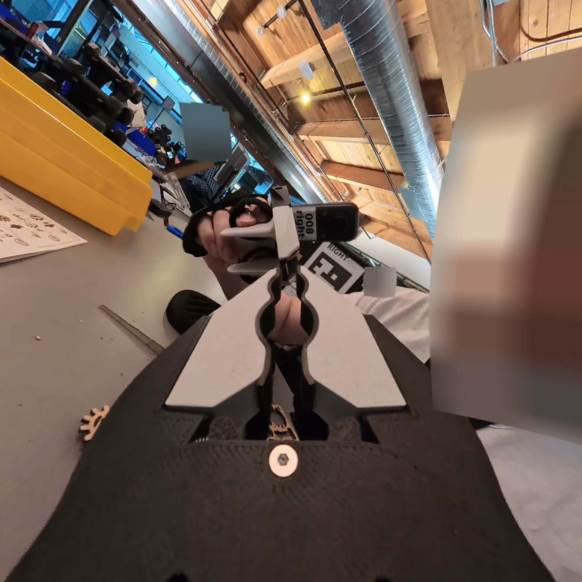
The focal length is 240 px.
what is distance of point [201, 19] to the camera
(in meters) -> It's roughly 4.31 meters from the lens.
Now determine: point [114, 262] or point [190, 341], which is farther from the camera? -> Point [114, 262] lies farther out.
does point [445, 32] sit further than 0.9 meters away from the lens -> yep
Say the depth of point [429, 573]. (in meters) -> 0.04 meters.
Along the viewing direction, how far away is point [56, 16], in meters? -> The depth is 4.28 meters.
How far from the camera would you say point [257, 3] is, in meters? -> Roughly 3.84 meters.
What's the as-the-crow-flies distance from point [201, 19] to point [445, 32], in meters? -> Around 4.62 meters, point to point.
